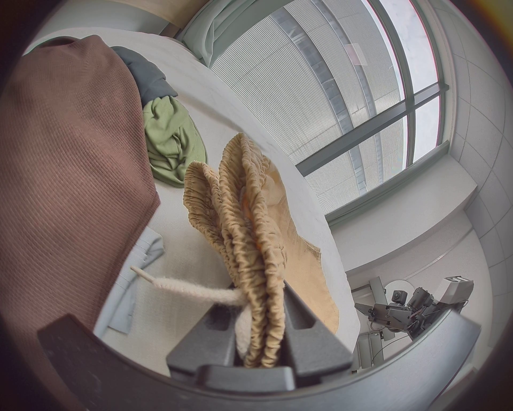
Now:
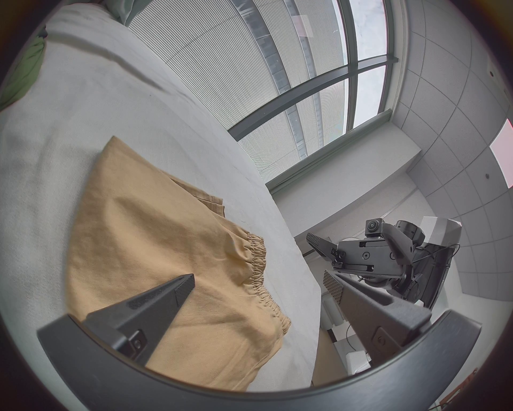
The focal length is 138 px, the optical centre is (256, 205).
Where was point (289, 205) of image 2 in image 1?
[344, 238]
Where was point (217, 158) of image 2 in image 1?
[301, 207]
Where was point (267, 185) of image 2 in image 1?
[326, 218]
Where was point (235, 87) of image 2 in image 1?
[305, 129]
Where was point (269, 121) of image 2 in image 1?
[334, 159]
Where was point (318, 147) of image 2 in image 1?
[378, 182]
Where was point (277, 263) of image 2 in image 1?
[335, 294]
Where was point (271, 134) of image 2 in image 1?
[334, 171]
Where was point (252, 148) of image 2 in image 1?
[316, 182]
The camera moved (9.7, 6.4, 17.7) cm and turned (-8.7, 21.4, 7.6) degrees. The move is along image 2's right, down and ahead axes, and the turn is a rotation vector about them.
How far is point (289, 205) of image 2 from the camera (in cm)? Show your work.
Same point in image 1: (344, 238)
Lens distortion: too large to triangulate
Depth: about 200.6 cm
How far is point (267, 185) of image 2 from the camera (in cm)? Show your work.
Same point in image 1: (326, 218)
Lens distortion: small
Corrected for the turn = (326, 218) rotated by (8.7, -21.4, -7.6) degrees = (269, 191)
Shift in y = 191 - 185 = 6 px, too small to triangulate
Depth: about 197.9 cm
